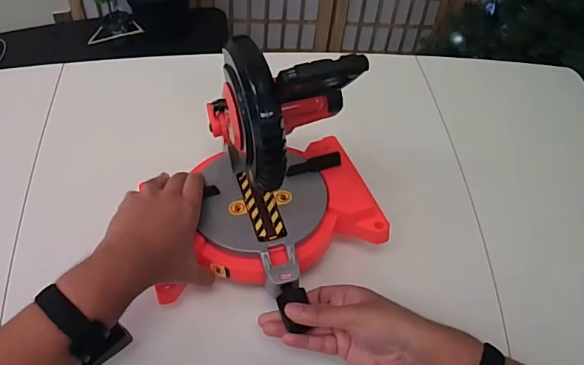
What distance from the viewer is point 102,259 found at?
1.157 feet

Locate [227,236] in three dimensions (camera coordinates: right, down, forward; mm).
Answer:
(-65, 55, 458)

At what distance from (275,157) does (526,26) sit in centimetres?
90.1

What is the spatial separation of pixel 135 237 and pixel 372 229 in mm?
251

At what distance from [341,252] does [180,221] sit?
7.85 inches

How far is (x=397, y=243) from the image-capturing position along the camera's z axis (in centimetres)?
53.8

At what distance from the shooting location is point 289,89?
1.169ft

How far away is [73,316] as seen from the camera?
319 millimetres

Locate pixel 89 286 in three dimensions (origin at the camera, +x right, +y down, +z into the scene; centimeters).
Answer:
(-16.0, 8.5, 33.2)

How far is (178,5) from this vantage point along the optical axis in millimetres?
1160

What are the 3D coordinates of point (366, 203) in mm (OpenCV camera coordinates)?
(82, 23, 493)

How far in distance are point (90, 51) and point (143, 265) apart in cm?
93.2

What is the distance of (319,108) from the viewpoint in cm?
40.0

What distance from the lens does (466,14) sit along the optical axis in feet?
4.25

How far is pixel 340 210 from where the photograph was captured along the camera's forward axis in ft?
1.59

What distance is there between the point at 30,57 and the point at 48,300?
1.02 m

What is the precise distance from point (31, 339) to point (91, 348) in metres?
0.06

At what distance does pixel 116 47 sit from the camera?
1.12m
